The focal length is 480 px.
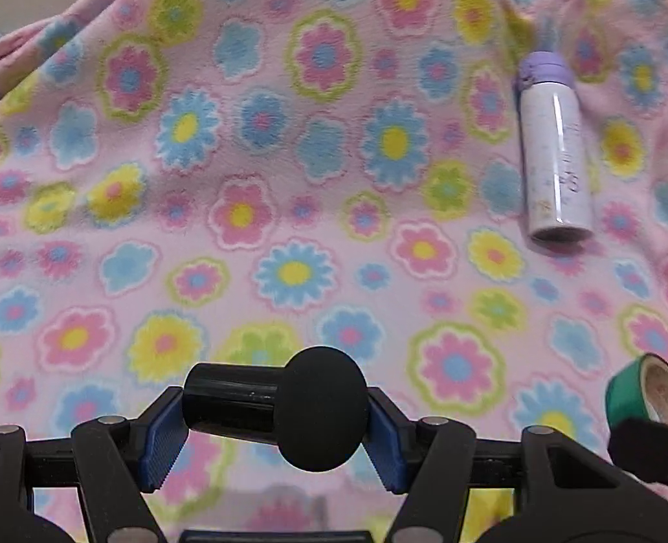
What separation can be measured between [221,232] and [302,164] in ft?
0.305

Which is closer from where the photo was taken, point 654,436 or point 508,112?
point 654,436

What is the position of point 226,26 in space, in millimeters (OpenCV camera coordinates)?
(-91, -219, 384)

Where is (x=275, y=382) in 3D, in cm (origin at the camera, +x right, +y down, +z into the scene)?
(-1.6, 3.1, 13.2)

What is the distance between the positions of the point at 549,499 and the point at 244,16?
0.425m

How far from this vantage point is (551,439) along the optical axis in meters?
0.092

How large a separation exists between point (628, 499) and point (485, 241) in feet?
1.242

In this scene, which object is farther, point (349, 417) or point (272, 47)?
point (272, 47)

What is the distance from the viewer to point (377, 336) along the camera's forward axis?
333 millimetres

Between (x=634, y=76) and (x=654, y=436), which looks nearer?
(x=654, y=436)

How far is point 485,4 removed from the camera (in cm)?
39.6

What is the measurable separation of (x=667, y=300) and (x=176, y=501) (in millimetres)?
428

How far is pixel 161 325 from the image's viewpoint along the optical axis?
32.3 cm

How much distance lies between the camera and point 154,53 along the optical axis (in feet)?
1.243

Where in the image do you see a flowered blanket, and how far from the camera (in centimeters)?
(272, 155), 41.2 centimeters

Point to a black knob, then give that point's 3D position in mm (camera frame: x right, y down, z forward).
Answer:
[272,407], at (-16, 37, 129)

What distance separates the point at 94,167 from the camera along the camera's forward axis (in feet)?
1.318

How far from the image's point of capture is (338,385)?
0.429 feet

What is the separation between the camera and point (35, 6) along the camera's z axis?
0.385 m
